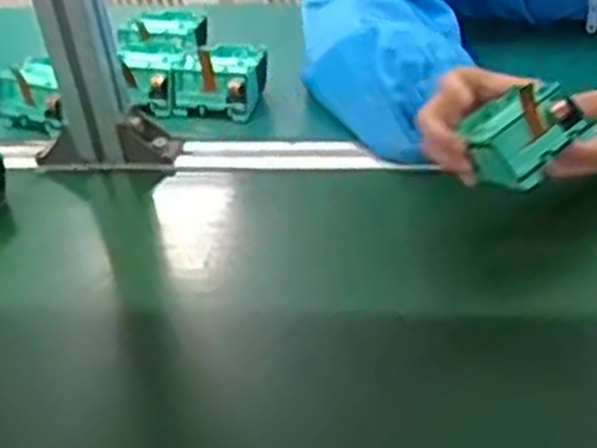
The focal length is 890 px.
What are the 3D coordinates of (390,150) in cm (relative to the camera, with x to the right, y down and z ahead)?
(7.8, -6.1, 73.2)

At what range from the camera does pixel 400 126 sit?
71.3 centimetres

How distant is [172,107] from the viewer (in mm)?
820

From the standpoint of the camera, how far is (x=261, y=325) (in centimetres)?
68.5

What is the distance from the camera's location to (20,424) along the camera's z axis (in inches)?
22.22

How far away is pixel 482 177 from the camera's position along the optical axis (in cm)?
60.3

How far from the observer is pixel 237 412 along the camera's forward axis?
68.7 cm

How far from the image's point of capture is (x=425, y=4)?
80.7 cm

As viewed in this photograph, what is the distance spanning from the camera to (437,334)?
0.641 metres

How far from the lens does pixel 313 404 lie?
0.677m

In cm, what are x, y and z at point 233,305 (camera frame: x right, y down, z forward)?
(-4.7, 6.2, 68.7)

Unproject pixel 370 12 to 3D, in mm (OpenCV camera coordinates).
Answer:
(67, -192, 801)
